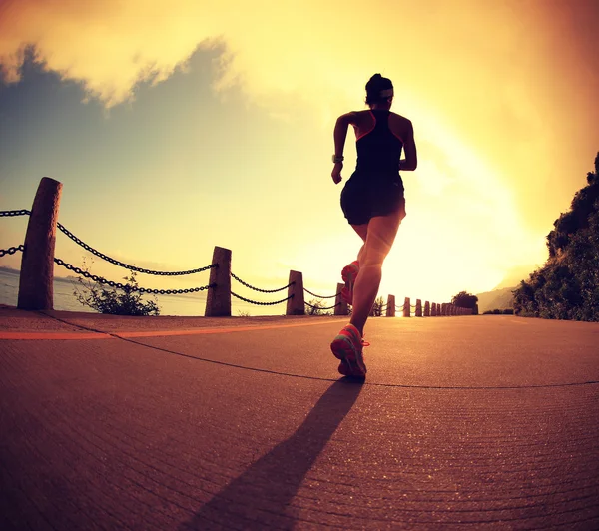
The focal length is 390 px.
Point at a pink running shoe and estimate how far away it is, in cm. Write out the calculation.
Location: (349, 351)
Opposite edges: (345, 326), (354, 375)
Apparent size = √((354 − 345)² + (375 − 326)²) = 50 px
True size ≈ 21.1 cm
Depth = focal length × true size ÷ apparent size = 390 × 21.1 ÷ 50 = 164.6 cm
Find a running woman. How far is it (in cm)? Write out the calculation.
Location: (369, 206)
Opposite edges: (351, 373), (381, 77)
Apparent size = √((381 − 351)² + (373 − 77)²) = 298 px
True size ≈ 156.3 cm
Depth = focal length × true size ÷ apparent size = 390 × 156.3 ÷ 298 = 204.6 cm
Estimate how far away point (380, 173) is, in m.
2.036
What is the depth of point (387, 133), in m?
2.086
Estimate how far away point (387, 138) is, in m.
2.077
